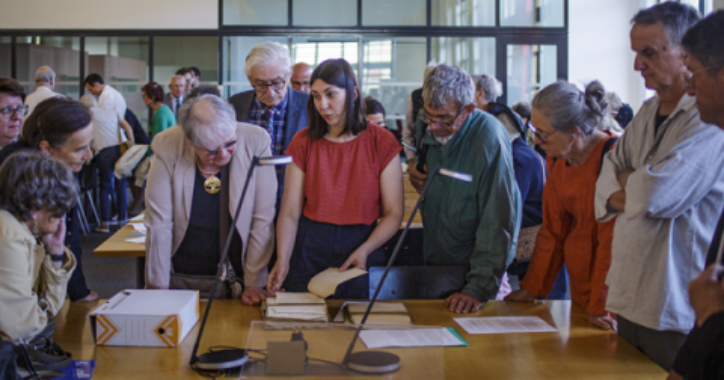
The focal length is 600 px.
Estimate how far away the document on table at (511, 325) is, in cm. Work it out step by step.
Edge pixels: (460, 325), (550, 324)
Real span ~ 28.9 cm
Apparent span = sqrt((550 - 460)**2 + (325 - 324)**2) = 90 px
Depth = focal length * real span / apparent span = 600 * 28.9 / 90 = 192.7 cm
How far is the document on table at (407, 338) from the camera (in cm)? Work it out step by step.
Edge pixels: (360, 338), (460, 336)
Real span ~ 26.5 cm
Apparent span = sqrt((460 - 360)**2 + (338 - 336)**2) = 100 px
Depth = focal length * real span / apparent span = 600 * 26.5 / 100 = 159.0 cm
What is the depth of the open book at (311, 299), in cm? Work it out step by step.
Edge pixels: (268, 318), (366, 271)
Real span ~ 36.1 cm
Apparent span = sqrt((366 - 268)**2 + (318 - 271)**2) = 109 px
Depth = focal length * real span / apparent span = 600 * 36.1 / 109 = 198.7 cm
